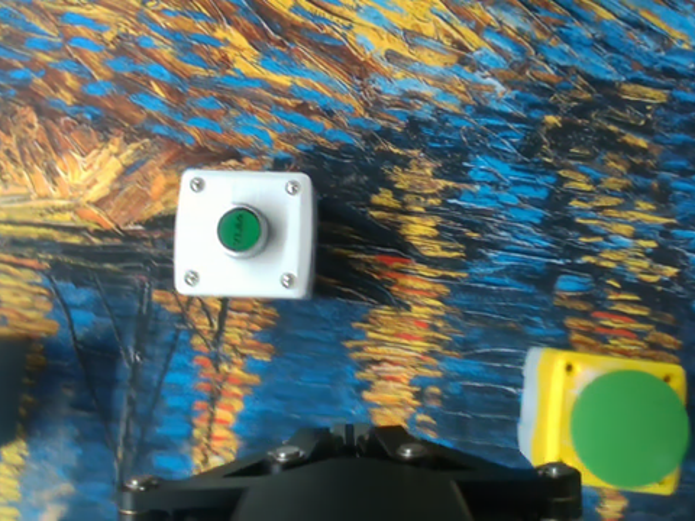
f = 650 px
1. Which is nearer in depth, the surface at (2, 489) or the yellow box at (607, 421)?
the yellow box at (607, 421)
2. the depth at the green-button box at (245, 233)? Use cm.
34.8cm
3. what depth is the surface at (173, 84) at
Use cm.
44.1cm
